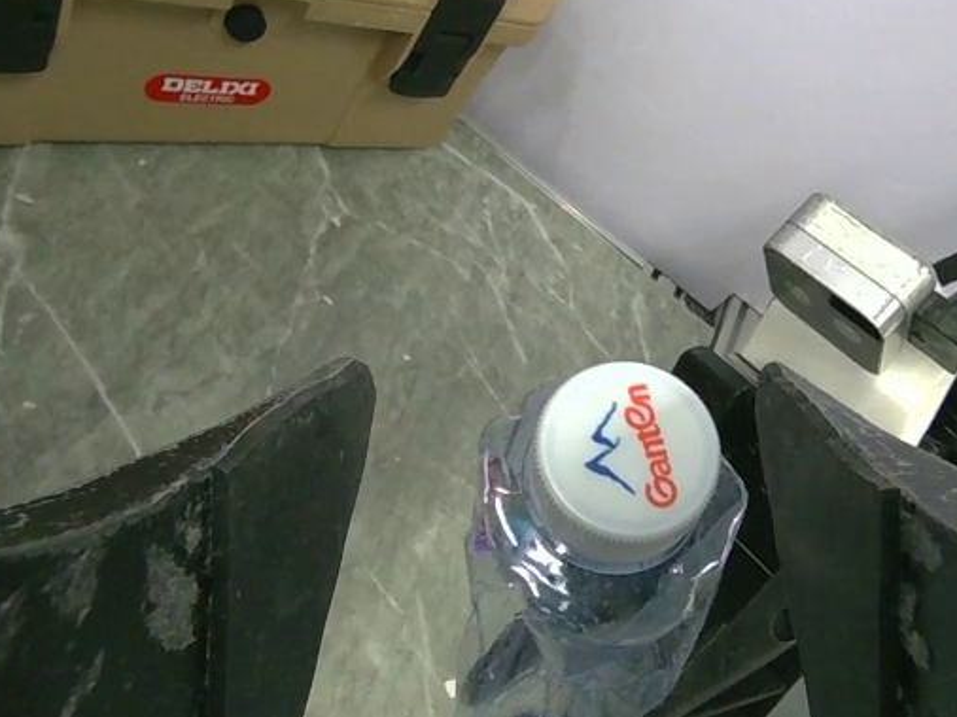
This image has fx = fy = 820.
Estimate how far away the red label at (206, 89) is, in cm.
50.0
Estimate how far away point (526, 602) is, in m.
0.15
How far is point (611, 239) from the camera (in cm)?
80.6
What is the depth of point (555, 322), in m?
0.68
